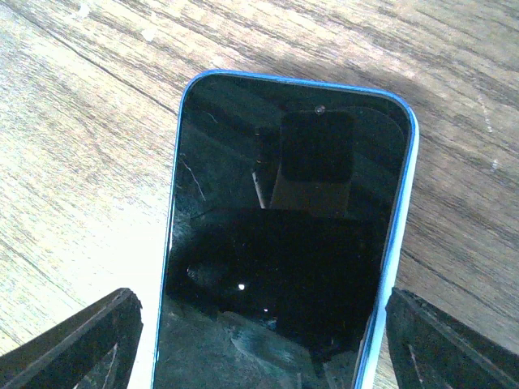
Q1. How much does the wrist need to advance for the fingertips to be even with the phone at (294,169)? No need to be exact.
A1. 2 centimetres

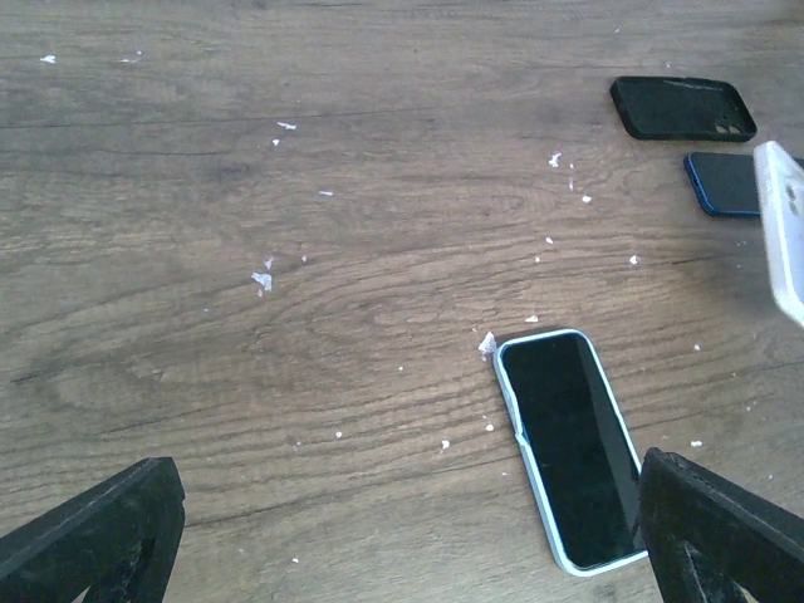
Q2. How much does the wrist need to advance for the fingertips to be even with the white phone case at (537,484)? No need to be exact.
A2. 16 centimetres

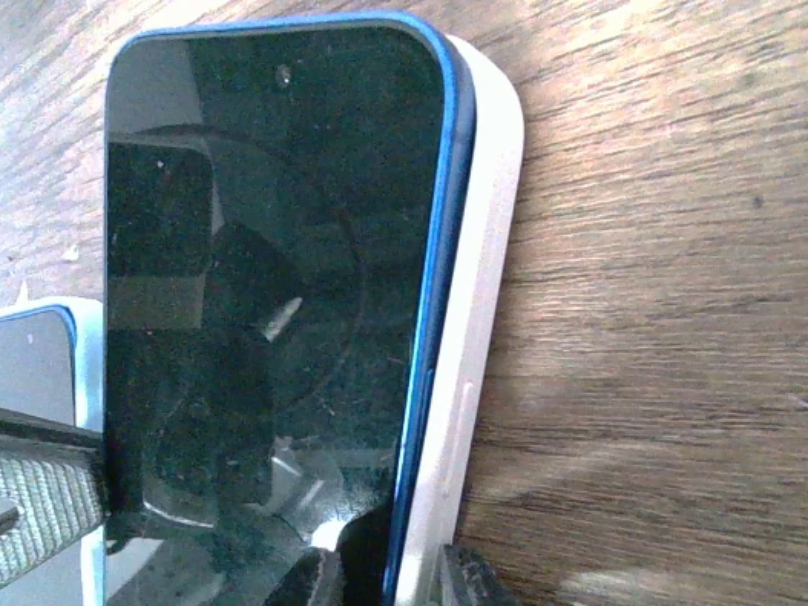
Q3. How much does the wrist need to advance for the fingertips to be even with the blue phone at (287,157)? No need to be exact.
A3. 2 centimetres

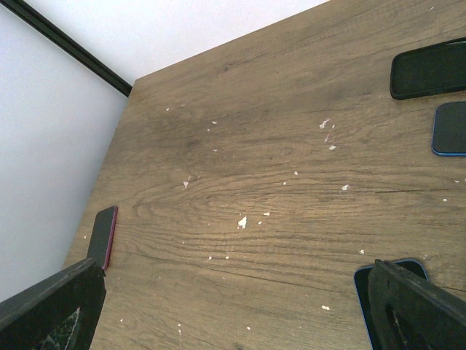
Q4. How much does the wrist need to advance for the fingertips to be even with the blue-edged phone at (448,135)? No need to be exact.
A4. 25 centimetres

